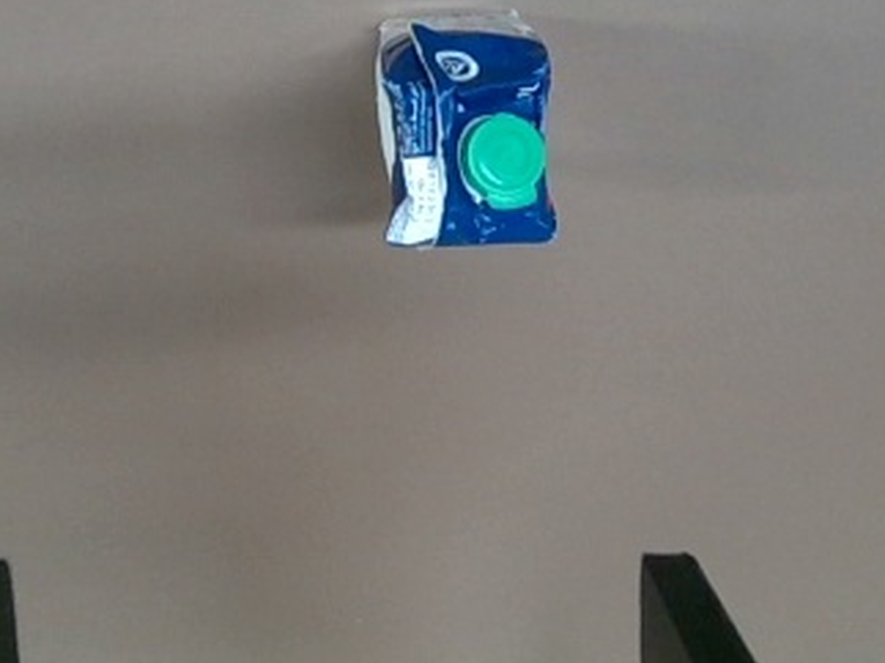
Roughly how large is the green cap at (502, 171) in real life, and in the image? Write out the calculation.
Real size ≈ 3.6 cm
Opposite edges: (502, 113), (502, 209)
Size in pixels = 209 − 113 = 96 px
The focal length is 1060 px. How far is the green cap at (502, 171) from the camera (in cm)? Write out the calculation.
Depth = focal length × real size ÷ size in pixels = 1060 × 3.6 ÷ 96 = 39.8 cm
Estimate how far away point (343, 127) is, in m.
0.595
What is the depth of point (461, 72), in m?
0.407
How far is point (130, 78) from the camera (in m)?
0.591
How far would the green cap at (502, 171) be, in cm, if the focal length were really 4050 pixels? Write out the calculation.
Depth = focal length × real size ÷ size in pixels = 4050 × 3.6 ÷ 96 = 151.9 cm
